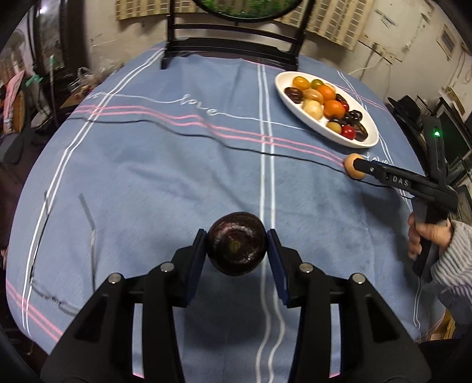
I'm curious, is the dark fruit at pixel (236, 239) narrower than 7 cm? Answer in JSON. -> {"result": true}
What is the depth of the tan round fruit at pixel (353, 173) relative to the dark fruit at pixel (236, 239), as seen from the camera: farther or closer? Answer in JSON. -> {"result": "farther"}
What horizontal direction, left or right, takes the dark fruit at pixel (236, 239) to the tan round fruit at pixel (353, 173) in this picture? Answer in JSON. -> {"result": "right"}
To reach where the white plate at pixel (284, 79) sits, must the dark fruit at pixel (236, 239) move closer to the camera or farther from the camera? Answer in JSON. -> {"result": "farther"}
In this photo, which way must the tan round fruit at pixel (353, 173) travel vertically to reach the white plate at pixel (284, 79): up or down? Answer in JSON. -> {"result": "up"}
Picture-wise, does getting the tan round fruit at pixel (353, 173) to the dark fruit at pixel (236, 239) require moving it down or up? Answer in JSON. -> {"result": "down"}
